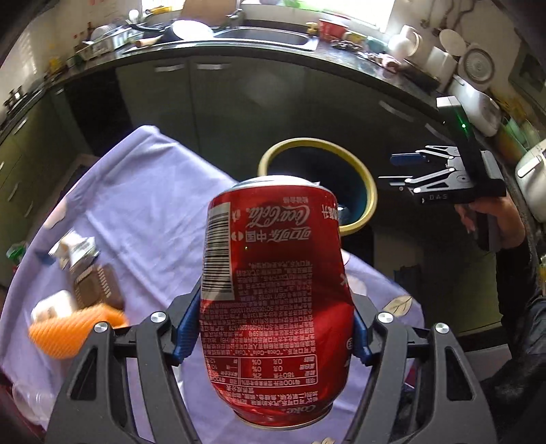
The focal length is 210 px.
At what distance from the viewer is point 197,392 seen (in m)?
0.154

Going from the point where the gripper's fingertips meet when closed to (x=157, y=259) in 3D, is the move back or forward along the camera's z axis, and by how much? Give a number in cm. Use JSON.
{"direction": "forward", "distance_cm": 9.0}

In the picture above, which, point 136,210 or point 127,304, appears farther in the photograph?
point 136,210

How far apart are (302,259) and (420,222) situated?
46.02 inches

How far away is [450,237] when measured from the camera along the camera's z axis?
951 millimetres

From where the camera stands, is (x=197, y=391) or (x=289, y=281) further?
(x=197, y=391)

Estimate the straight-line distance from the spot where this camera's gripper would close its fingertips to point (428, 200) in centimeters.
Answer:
18.1

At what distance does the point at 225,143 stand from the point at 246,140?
0.102m

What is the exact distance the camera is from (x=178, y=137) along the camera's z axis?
840mm

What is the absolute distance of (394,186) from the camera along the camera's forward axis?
0.721 feet

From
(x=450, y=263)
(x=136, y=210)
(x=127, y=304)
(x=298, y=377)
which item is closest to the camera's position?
(x=298, y=377)

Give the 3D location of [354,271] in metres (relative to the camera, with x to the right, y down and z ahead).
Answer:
(0.102, 0.058, 0.240)

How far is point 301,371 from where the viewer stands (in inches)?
2.53

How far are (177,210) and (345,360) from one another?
25.2 centimetres

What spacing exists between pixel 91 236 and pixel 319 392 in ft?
1.048

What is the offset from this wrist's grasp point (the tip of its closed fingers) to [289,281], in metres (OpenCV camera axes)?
(0.007, -0.013, -0.053)

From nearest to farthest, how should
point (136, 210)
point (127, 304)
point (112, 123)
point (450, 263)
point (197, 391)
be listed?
point (197, 391)
point (127, 304)
point (136, 210)
point (112, 123)
point (450, 263)

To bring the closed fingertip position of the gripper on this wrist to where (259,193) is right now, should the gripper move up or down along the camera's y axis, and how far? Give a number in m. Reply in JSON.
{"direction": "up", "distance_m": 0.047}

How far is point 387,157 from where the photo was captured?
67.1 cm

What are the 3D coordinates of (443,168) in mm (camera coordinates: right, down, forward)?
(244, -78, 216)

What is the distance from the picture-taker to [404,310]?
0.220m

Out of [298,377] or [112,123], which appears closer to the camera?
[298,377]

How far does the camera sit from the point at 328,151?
1.425 feet

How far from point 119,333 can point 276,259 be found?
77mm

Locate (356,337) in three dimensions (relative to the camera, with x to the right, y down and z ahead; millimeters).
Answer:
(36, 47, 74)

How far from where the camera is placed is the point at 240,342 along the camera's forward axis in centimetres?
7.1
